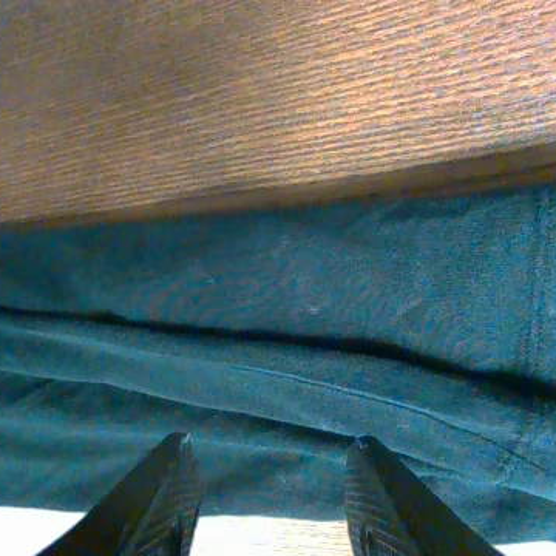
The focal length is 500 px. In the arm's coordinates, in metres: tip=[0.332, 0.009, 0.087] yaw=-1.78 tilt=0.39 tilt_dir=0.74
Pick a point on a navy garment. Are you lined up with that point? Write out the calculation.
Navy garment: at (405, 322)
Going straight down, the gripper lands at: (351, 327)
Offset right in the picture ≈ 0.019 m
Offset up in the picture ≈ 0.004 m
Picture right, in the arm's axes = (cos(yaw), sin(yaw)) = (cos(-1.78), sin(-1.78)) = (-0.208, -0.978)
Picture up, in the arm's axes = (-sin(yaw), cos(yaw)) = (0.978, -0.208)
Move = offset right × picture right + offset up × picture up = 0.019 × (-0.208, -0.978) + 0.004 × (0.978, -0.208) = (0.000, -0.019) m
Target = tip + move = (0.332, 0.009) + (0.000, -0.019) = (0.332, -0.010) m
Distance to move = √(0.000² + (-0.019)²) = 0.019 m
Lined up (within 0.02 m)? 0.019 < 0.02, so yes
